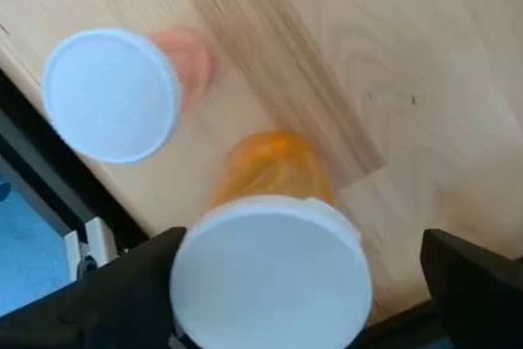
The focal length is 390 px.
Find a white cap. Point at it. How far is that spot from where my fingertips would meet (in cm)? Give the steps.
Where the fingertips would meet: pixel (313, 237), depth ~ 10.9 cm
White cap: pixel (110, 83), depth ~ 7.4 cm
Ahead = object depth - fingertip depth = 7.4 - 10.9 = -3.5 cm
Right of the fingertips ~ -4.2 cm
Down from the fingertips ~ -3.5 cm
Straight-line distance = sqrt(ahead**2 + right**2 + down**2) = sqrt((-3.5)**2 + (-4.2)**2 + (-3.5)**2) = 6.5 cm
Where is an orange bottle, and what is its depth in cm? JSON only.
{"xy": [272, 161], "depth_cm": 11.9}
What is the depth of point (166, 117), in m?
0.08
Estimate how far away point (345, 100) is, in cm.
13.5
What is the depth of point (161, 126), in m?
0.08
